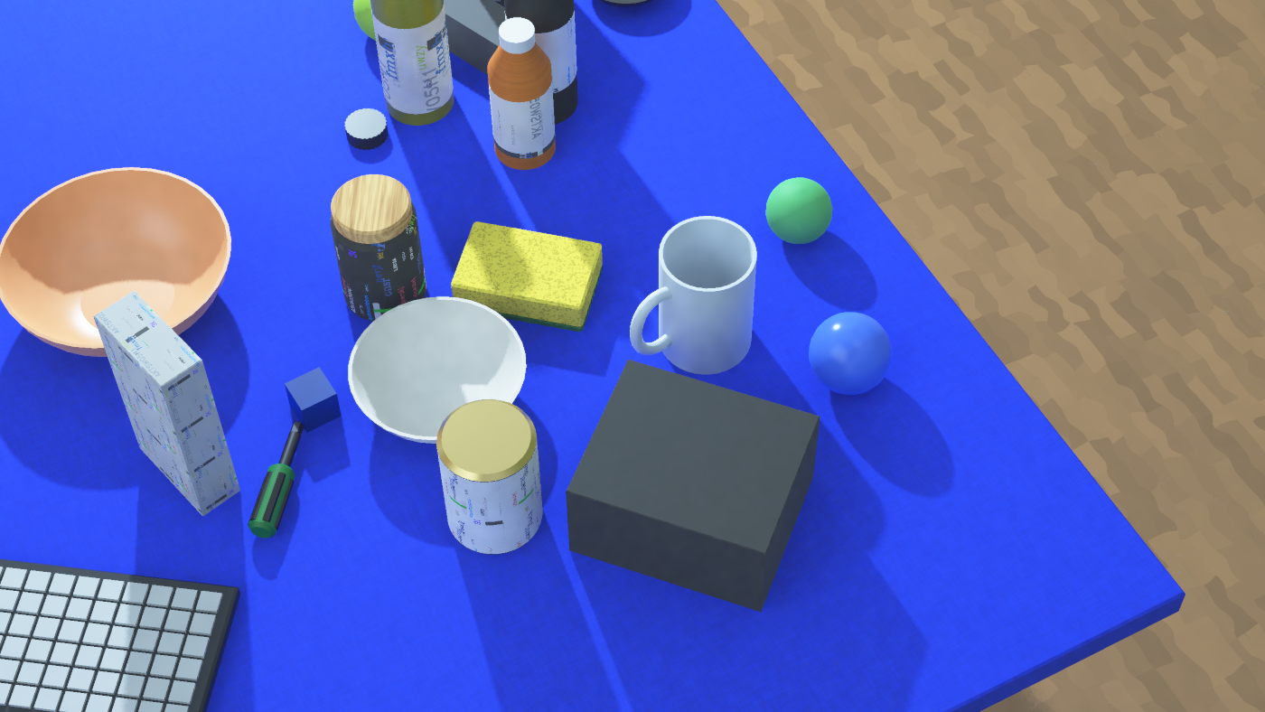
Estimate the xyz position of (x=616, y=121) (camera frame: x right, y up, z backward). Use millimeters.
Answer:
(-14, 211, -1856)

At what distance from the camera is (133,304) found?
1.513m

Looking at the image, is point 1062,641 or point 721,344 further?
point 721,344

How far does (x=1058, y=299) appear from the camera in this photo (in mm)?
2836

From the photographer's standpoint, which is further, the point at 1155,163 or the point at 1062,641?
the point at 1155,163

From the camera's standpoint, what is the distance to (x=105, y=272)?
1750 millimetres

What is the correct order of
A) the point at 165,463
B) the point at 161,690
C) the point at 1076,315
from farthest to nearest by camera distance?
the point at 1076,315
the point at 165,463
the point at 161,690

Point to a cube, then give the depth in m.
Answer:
(313, 399), 1.635 m

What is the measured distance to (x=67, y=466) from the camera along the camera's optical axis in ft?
5.368

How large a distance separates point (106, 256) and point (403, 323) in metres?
0.280

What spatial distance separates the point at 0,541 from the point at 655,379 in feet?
1.716

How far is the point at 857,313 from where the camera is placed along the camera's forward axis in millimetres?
1649

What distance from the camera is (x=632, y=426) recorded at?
1.552 metres

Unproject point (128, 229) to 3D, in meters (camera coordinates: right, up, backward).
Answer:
(-0.432, 0.109, -1.763)

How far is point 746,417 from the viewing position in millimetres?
1556

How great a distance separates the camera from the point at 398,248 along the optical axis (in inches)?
64.91

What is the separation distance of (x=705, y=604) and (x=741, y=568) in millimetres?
60

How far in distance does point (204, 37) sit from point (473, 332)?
45.5 cm

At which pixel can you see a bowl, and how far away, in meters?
(434, 364), 1.689 meters
